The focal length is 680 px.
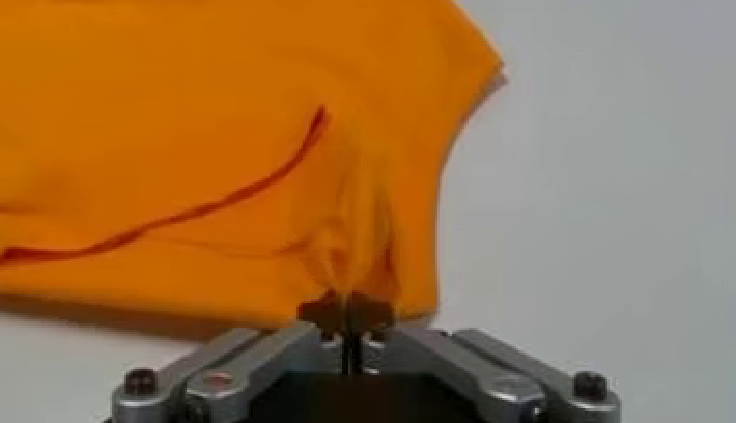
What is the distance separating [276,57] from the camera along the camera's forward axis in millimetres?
376

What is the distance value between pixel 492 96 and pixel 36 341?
24.0 cm

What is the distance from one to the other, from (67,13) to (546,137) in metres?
0.326

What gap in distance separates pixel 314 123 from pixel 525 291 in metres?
0.127

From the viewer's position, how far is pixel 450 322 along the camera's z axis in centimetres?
25.8

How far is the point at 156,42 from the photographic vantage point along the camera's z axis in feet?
1.314

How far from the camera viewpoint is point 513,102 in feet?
1.134

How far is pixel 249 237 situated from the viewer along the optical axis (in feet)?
0.913

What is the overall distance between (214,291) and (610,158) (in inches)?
7.22

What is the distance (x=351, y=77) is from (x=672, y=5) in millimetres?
198

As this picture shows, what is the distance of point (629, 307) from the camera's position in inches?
10.12

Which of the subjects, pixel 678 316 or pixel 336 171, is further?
pixel 336 171

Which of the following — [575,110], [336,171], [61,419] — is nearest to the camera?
[61,419]

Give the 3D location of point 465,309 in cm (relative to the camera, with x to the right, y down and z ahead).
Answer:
(3.5, 3.6, 26.0)

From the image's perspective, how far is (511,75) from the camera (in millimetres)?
362

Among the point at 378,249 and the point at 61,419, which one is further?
the point at 378,249

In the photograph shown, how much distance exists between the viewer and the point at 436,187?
0.992 feet

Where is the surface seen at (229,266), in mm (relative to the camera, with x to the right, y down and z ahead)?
(-57, 22, 273)

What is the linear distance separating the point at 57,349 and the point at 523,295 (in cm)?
17.7

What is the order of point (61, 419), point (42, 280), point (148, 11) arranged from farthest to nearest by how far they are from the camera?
point (148, 11) > point (42, 280) > point (61, 419)

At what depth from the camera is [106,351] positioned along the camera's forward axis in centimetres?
25.1

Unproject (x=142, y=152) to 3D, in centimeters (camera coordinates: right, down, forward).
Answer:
(-11.0, -2.9, 32.1)

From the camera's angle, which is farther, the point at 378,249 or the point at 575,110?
the point at 575,110
